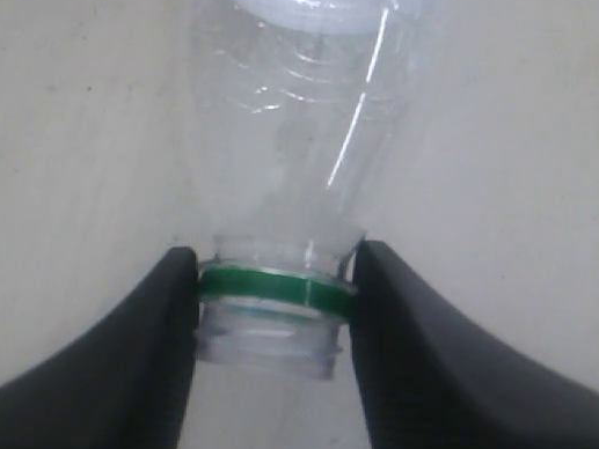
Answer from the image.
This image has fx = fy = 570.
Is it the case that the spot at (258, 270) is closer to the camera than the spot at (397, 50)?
yep
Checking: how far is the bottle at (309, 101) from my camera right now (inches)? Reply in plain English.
It's about 6.8 in away.
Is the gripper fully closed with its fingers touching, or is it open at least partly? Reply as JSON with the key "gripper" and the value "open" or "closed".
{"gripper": "open"}
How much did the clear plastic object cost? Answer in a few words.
Can't tell from the photo.
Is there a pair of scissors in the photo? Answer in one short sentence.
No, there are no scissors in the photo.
